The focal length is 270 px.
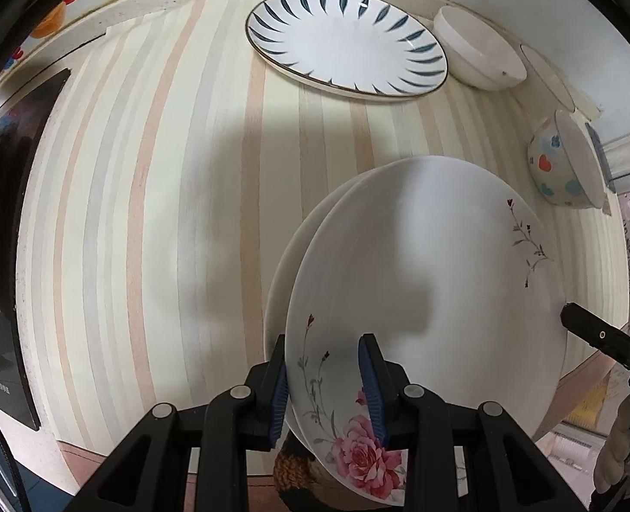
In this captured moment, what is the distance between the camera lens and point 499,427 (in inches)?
2.12

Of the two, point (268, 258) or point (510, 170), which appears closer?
point (268, 258)

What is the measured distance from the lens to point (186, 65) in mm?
213

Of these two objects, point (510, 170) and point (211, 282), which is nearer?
point (211, 282)

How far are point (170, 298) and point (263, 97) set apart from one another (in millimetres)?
198

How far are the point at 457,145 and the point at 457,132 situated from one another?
0.019 meters

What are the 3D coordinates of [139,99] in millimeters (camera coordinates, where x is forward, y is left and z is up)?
(202, 189, 170)

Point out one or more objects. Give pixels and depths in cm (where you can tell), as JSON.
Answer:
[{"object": "white bowl", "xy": [478, 55]}, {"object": "white rose plate", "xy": [431, 289], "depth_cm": 17.4}, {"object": "heart-patterned bowl", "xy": [560, 168]}, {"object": "striped counter", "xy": [149, 193], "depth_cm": 19.6}, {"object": "blue-leaf plate", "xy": [345, 49]}]

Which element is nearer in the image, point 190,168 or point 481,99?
point 190,168

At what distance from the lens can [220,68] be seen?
0.218 meters

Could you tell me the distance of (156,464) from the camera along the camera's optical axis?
0.043 meters

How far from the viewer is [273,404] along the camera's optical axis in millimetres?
72

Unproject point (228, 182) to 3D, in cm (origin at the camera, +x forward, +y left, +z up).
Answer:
(20.6, 7.1, 6.1)

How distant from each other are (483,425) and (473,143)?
0.295 meters

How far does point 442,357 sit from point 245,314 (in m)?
0.152

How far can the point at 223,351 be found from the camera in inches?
7.41

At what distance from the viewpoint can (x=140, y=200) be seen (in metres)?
0.194

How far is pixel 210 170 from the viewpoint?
20.4 cm
